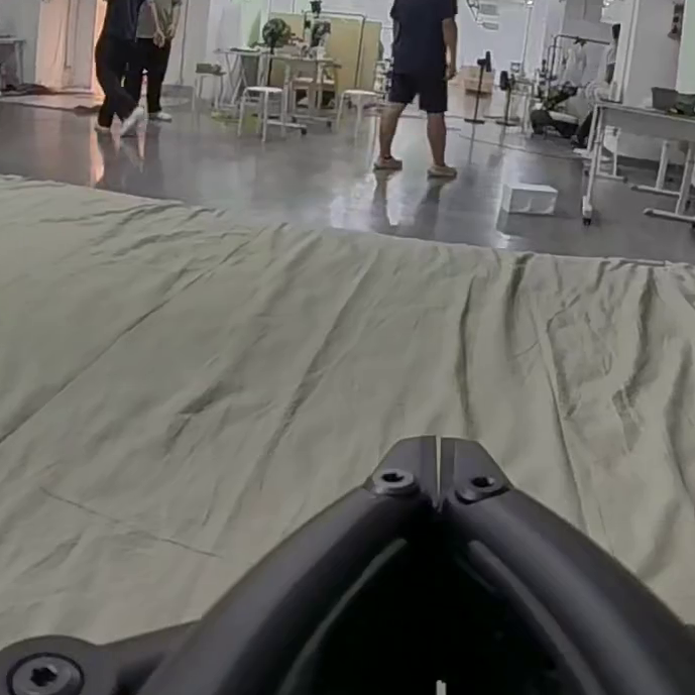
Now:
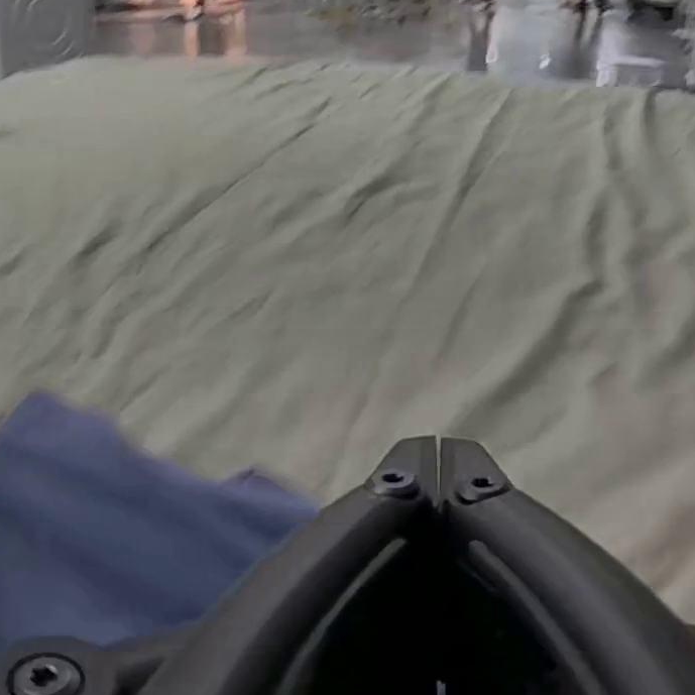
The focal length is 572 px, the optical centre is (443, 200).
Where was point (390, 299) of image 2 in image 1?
[195, 552]
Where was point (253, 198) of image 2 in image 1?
[84, 404]
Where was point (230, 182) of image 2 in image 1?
[66, 378]
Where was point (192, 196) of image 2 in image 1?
[27, 393]
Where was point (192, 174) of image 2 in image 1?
[32, 361]
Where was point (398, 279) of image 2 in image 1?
[207, 527]
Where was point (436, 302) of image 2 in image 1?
[239, 558]
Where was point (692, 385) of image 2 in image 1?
hidden
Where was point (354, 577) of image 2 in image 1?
on the gripper
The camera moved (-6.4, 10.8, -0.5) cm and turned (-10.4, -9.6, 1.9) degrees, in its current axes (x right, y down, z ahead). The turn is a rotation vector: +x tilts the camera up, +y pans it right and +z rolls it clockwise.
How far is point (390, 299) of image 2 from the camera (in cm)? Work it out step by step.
In image 1: (195, 552)
Lens distortion: too large to triangulate
Depth ≈ 37.0 cm
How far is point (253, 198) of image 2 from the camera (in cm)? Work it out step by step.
In image 1: (84, 404)
Lens distortion: too large to triangulate
Depth ≈ 50.3 cm
